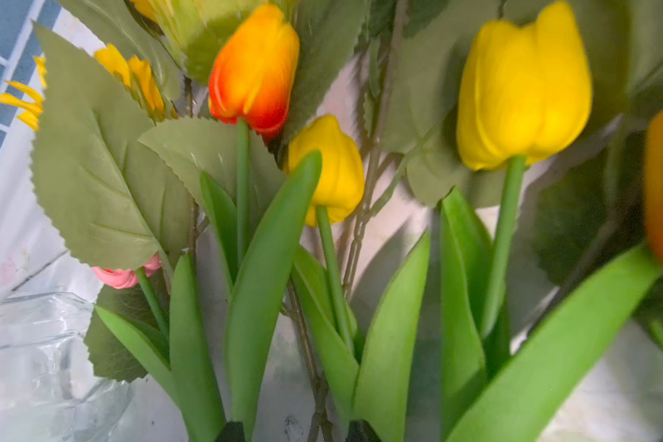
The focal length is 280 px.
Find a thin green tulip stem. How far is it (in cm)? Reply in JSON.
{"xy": [505, 227], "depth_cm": 9.1}
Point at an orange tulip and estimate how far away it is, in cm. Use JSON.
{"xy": [257, 60], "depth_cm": 10.0}
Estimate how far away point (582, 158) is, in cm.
9.6
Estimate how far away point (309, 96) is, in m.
0.112
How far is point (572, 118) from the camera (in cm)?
7.9
